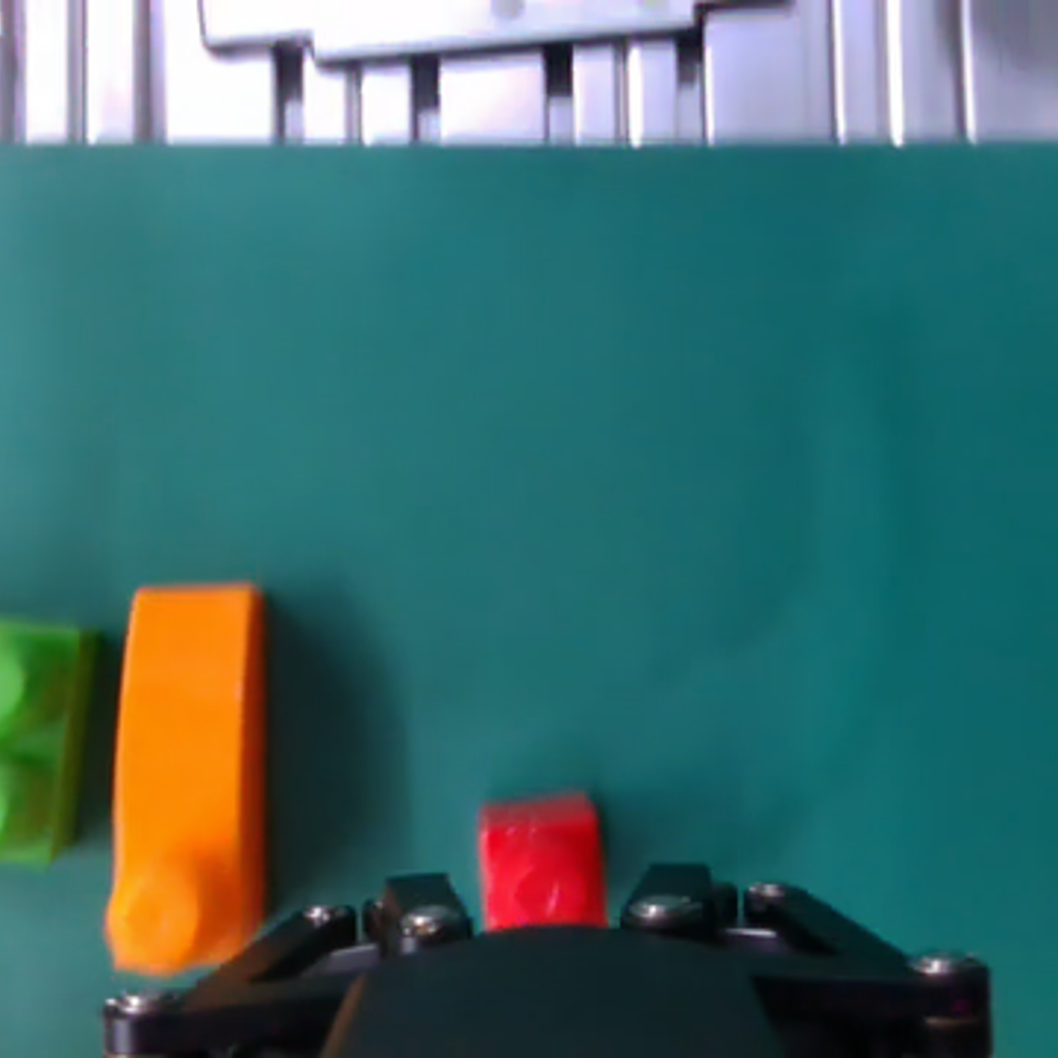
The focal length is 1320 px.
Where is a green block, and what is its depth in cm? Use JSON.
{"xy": [16, 671], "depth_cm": 34.0}
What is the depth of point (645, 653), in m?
0.390
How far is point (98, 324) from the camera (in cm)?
38.4
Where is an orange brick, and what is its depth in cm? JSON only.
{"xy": [186, 789], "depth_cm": 34.3}
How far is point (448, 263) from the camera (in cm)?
39.0
